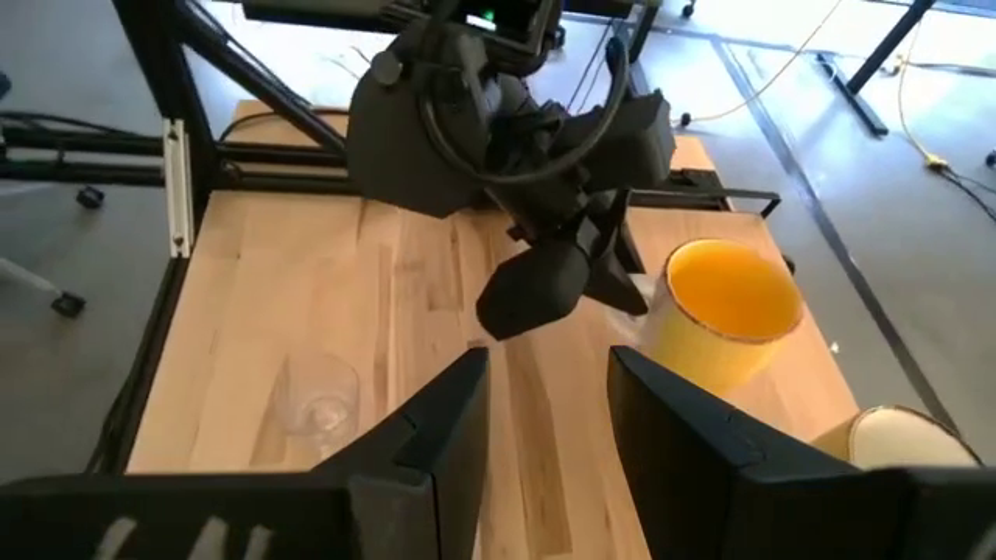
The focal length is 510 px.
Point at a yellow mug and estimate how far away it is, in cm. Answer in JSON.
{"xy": [724, 313], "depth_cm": 34.1}
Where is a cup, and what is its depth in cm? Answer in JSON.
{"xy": [890, 436], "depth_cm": 30.7}
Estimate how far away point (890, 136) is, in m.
2.81
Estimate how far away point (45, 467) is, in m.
1.14
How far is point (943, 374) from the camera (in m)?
1.85
